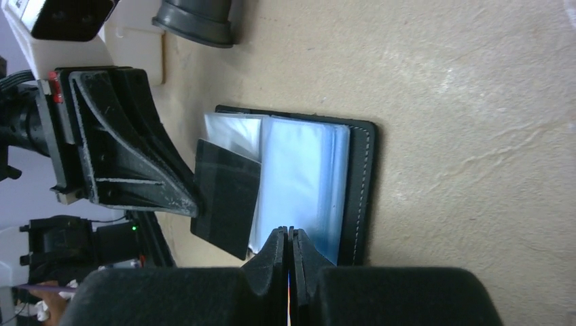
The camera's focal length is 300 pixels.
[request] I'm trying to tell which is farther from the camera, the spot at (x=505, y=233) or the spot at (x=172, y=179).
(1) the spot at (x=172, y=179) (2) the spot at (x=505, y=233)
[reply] 1
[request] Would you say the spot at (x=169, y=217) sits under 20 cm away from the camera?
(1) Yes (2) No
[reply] 2
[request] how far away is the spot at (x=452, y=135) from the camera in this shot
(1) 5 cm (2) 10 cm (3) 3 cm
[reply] 2
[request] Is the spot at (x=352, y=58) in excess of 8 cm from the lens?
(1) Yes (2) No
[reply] 1
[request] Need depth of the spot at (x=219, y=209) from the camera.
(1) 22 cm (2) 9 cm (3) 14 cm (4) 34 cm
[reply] 1
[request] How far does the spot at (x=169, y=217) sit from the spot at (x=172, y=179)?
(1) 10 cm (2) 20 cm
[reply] 2
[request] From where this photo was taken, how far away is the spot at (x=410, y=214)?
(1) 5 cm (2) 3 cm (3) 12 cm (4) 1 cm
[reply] 3
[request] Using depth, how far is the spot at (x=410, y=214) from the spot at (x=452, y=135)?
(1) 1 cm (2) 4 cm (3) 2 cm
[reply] 2
